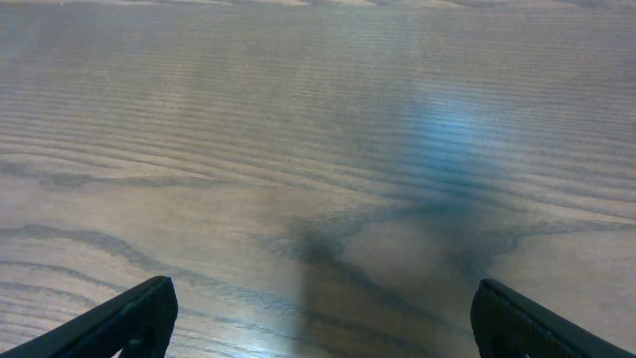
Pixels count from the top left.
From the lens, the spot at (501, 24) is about 25.4 cm away.
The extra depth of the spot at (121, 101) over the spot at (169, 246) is 6.0 cm.
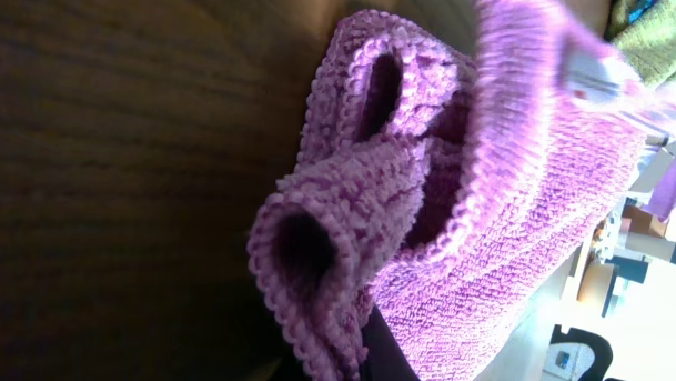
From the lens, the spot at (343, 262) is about 6.1 cm away.
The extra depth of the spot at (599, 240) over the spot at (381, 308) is 98.0 cm.
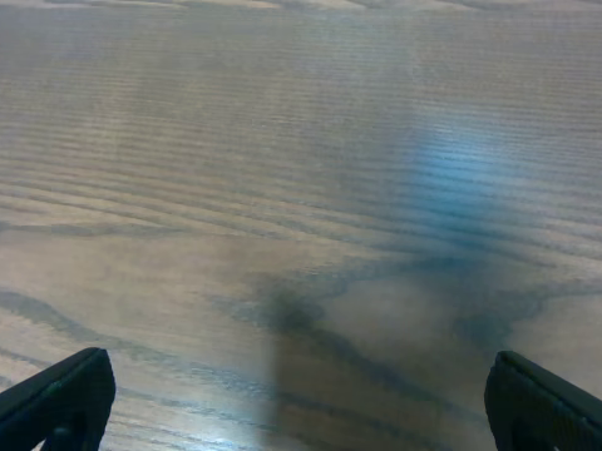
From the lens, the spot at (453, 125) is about 23.3 cm away.
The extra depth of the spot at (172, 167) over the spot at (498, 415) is 15.2 cm.
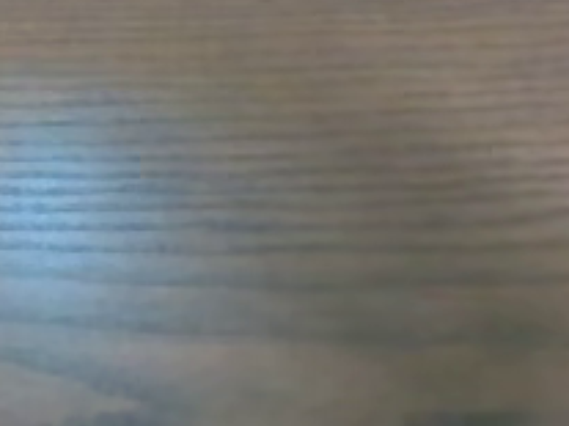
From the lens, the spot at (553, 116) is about 25.2 cm away.
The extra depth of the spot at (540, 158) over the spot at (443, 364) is 3.6 cm.
